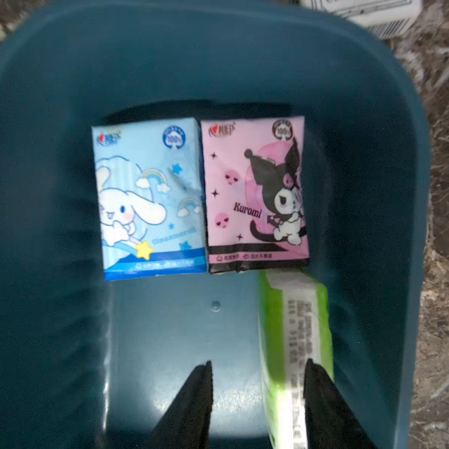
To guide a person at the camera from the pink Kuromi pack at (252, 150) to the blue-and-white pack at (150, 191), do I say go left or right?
Left.
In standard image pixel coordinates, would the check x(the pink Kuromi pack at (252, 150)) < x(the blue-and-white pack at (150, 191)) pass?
No.
